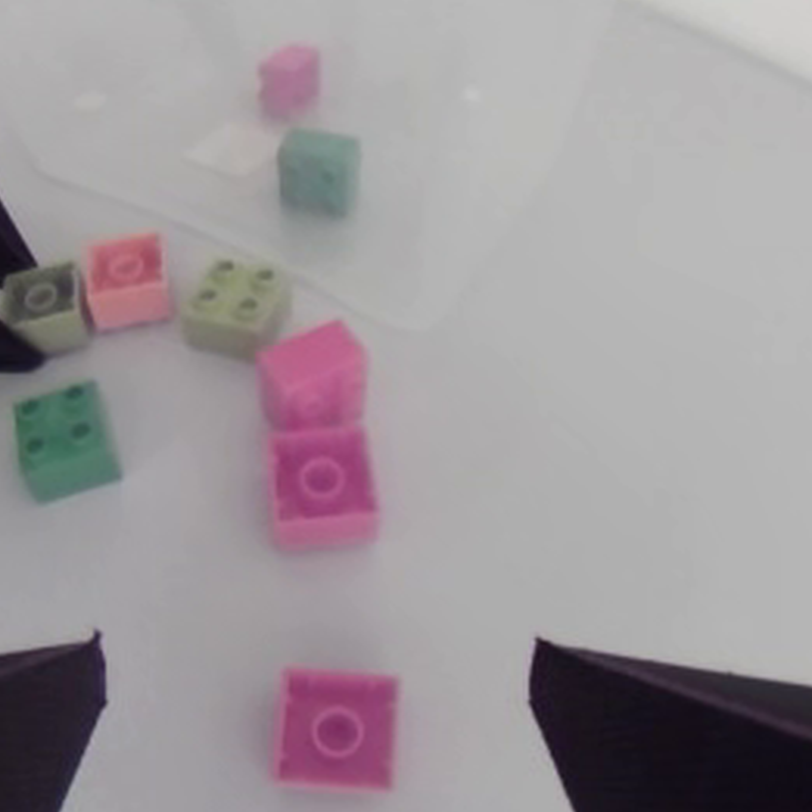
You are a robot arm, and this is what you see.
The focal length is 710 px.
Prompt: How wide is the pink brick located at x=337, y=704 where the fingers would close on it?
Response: 3 cm

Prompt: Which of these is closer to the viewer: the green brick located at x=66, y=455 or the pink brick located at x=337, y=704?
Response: the pink brick

